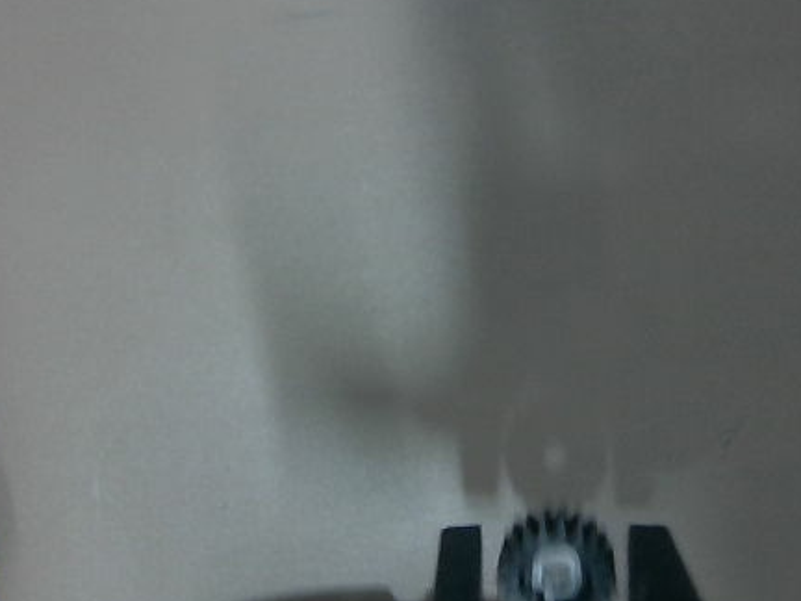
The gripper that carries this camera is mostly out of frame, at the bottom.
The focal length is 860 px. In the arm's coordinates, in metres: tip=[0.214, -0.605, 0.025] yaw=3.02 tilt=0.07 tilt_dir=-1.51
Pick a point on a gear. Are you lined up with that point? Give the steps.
Gear: at (559, 557)
Going straight down, the gripper lands at: (553, 580)
Offset right in the picture ≈ 0.000 m
Offset up in the picture ≈ 0.007 m
Picture right, in the arm's axes = (cos(yaw), sin(yaw)) = (cos(3.02), sin(3.02)) = (-0.993, 0.121)
Picture up, in the arm's axes = (-sin(yaw), cos(yaw)) = (-0.121, -0.993)
Move = offset right · picture right + offset up · picture up = 0.000 · (-0.993, 0.121) + 0.007 · (-0.121, -0.993) = (-0.001, -0.007) m
New position = tip + move = (0.214, -0.605) + (-0.001, -0.007) = (0.213, -0.612) m
Distance to move = √((-0.001)² + (-0.007)²) = 0.007 m
Lined up (within 0.02 m)? 0.007 < 0.02, so yes
